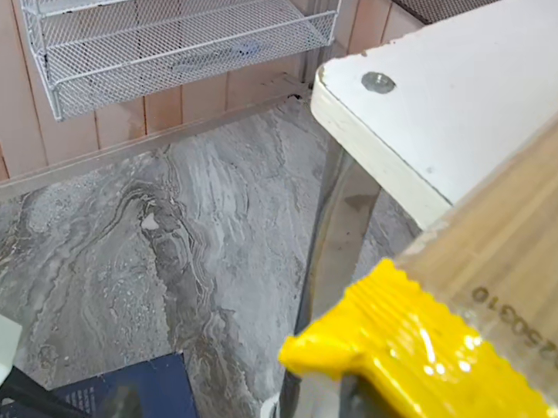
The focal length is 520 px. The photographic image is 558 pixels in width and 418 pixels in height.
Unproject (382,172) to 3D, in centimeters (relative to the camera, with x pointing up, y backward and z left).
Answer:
(1.2, -16.6, -3.2)

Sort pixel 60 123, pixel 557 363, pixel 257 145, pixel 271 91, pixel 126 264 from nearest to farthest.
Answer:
pixel 557 363, pixel 126 264, pixel 60 123, pixel 257 145, pixel 271 91

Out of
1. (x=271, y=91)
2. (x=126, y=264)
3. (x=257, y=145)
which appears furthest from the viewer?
(x=271, y=91)

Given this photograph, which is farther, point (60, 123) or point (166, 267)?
point (60, 123)

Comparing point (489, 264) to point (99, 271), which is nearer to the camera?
point (489, 264)

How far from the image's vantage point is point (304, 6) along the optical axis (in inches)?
24.36

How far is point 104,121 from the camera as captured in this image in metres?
0.628

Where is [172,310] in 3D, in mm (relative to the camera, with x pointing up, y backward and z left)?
(-87, -516, 105)

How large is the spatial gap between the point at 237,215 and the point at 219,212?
2.0 centimetres

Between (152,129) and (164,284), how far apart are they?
0.733 ft

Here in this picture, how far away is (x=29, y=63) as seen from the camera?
532 mm

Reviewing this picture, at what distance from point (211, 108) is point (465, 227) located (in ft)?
1.970

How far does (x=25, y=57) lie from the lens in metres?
0.527

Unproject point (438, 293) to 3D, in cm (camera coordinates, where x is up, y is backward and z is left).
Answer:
(-1.4, -10.8, -3.1)

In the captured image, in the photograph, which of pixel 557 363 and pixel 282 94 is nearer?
pixel 557 363

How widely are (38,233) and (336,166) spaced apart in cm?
45.6

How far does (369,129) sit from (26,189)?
1.846 ft

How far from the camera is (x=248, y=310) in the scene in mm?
525

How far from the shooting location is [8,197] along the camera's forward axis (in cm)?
60.9

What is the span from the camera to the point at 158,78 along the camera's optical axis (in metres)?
0.514

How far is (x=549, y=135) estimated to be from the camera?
0.147 meters

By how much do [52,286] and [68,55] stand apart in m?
0.213

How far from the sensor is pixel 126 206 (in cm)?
58.9
